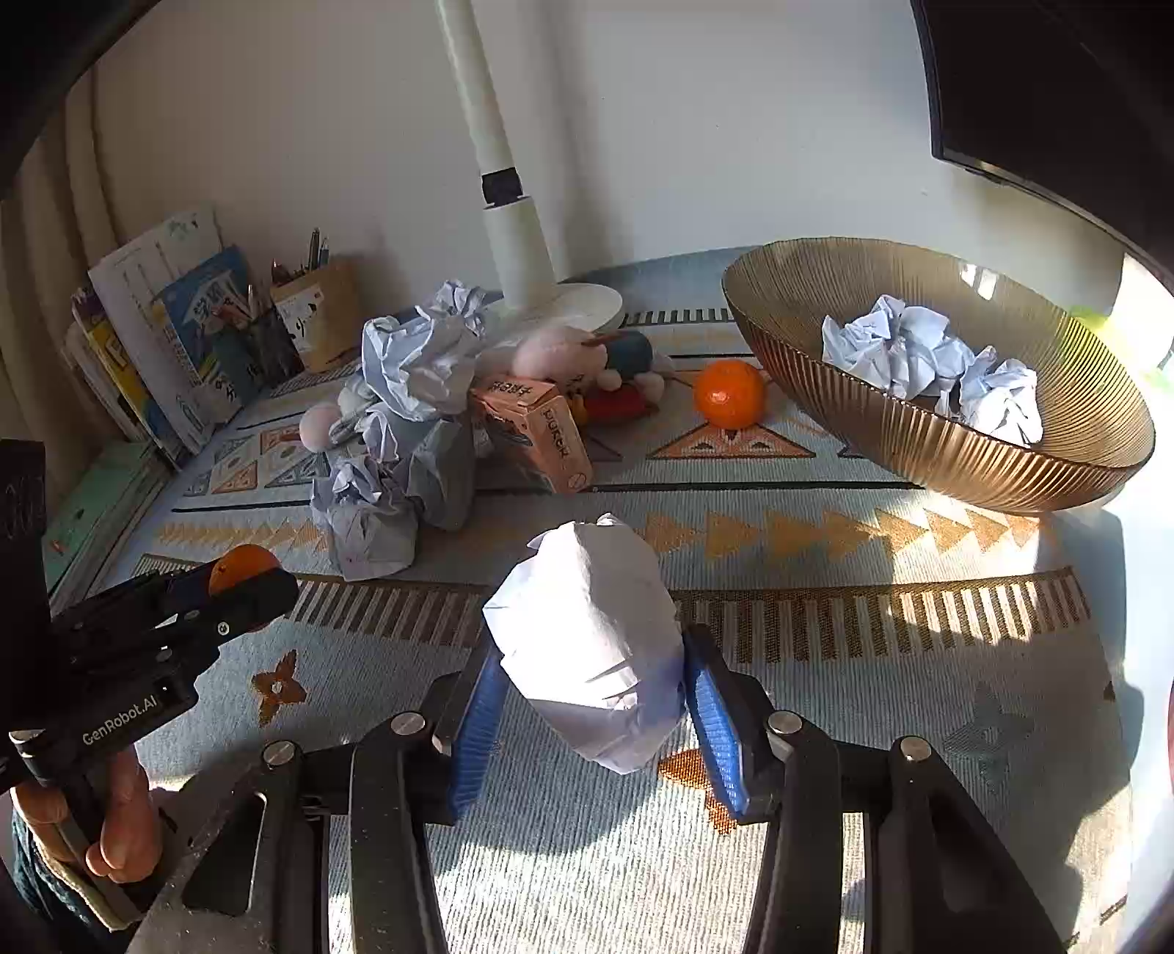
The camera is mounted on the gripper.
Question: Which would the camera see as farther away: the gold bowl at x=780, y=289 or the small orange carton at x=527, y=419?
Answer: The gold bowl is the more distant one.

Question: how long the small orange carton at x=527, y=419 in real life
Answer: It's about 6.3 cm long.

